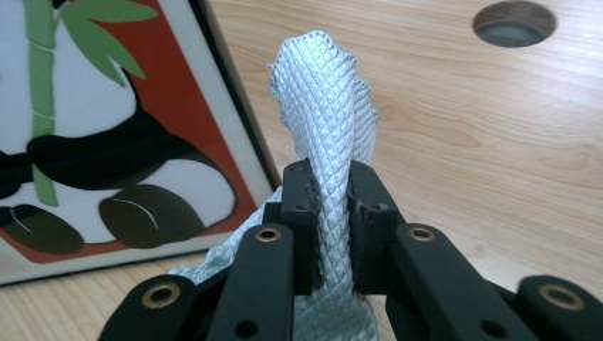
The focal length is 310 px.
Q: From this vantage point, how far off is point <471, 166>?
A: I'd estimate 168 millimetres.
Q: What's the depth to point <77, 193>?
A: Roughly 145 millimetres from the viewpoint.
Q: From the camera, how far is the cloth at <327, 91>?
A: Looks like 101 millimetres.
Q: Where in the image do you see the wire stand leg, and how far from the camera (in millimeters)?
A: I'd need a view that shows the wire stand leg, and this one doesn't.
